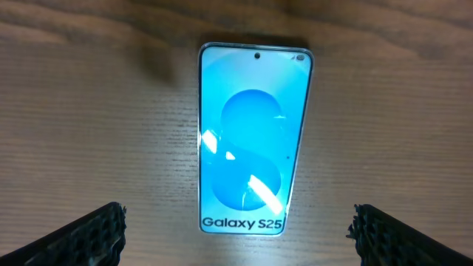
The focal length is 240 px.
Which way is the phone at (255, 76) from the gripper, left or right?
Right

Measured only along the gripper's pointing direction, how far away from the fingertips is the phone?
7.6 cm

